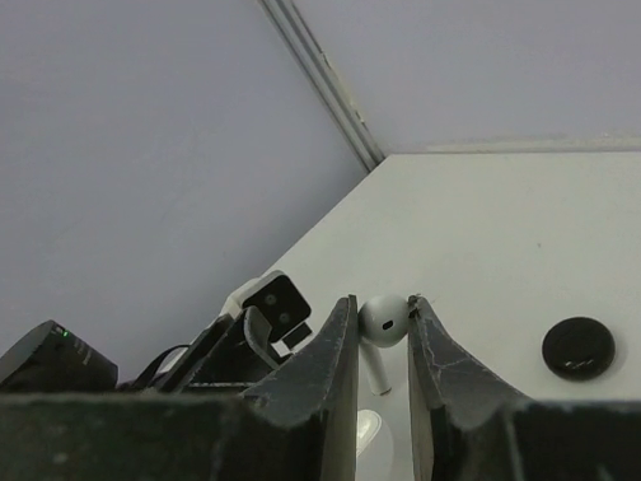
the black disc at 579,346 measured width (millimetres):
47
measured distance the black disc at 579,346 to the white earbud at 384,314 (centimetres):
24.4
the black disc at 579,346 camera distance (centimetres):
33.8
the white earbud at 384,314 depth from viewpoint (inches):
5.4
